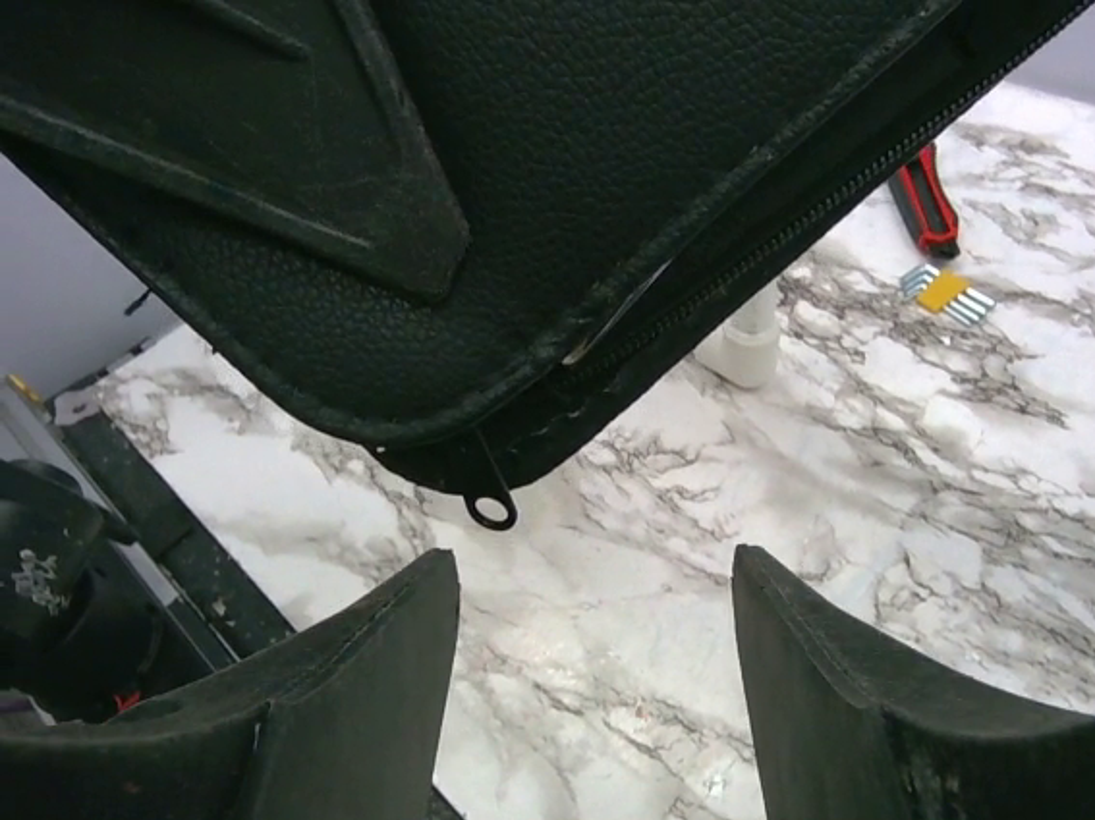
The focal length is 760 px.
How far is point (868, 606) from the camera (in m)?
0.387
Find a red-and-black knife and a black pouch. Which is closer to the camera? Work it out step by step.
Red-and-black knife: at (929, 217), depth ≈ 53.6 cm
Black pouch: at (452, 220), depth ≈ 11.2 cm
Comparison: 11.2 < 53.6
Answer: black pouch
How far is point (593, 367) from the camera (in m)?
0.129
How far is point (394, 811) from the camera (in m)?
0.105
